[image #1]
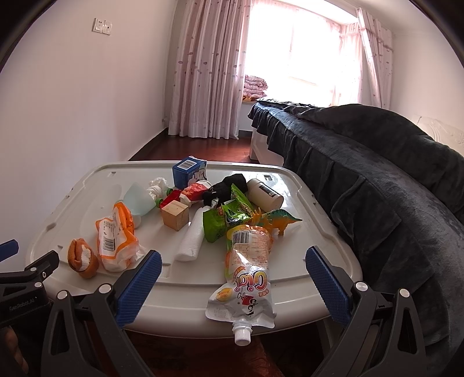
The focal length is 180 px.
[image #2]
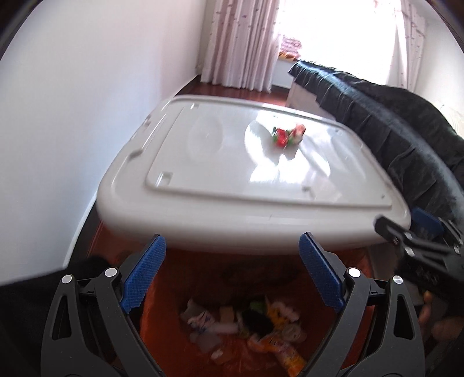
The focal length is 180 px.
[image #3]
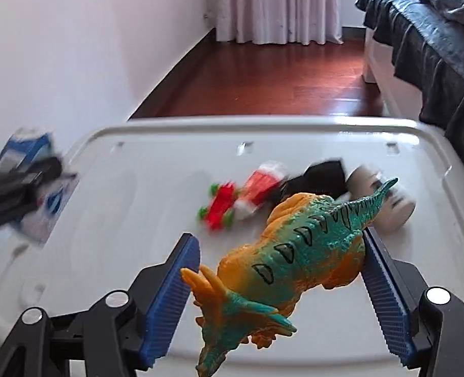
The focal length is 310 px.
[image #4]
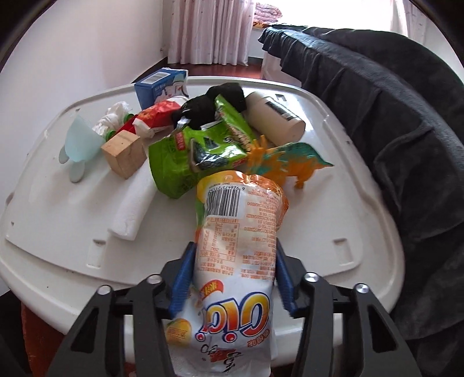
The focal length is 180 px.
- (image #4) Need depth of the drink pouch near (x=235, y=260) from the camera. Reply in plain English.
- About 3.5 inches from the camera.
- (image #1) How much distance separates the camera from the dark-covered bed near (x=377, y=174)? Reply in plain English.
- Somewhere near 10.3 inches.
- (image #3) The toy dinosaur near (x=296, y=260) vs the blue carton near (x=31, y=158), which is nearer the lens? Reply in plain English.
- The toy dinosaur is closest.
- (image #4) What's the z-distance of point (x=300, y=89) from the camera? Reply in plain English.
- 12.6 inches or so.
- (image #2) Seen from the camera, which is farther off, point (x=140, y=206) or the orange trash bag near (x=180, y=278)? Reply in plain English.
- The orange trash bag near (x=180, y=278), by depth.
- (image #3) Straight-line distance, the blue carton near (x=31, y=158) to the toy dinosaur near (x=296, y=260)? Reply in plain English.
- Roughly 7.9 inches in a straight line.
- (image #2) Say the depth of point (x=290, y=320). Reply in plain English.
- That's 14.5 inches.
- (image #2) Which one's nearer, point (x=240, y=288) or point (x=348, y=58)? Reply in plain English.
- I'd say point (x=240, y=288).
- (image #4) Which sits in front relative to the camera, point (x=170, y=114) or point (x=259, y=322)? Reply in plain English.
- Should be point (x=259, y=322).
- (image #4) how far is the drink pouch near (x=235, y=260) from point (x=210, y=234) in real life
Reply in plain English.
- My estimate is 0.8 inches.
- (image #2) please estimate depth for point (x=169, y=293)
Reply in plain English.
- About 9.8 inches.
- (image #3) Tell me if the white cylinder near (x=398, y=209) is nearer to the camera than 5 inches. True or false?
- False
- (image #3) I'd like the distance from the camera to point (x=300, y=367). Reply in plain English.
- The camera is 9.2 inches from point (x=300, y=367).
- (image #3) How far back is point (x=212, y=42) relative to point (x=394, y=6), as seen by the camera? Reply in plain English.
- 47.8 inches more distance.
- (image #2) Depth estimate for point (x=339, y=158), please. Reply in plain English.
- The camera is 14.8 inches from point (x=339, y=158).
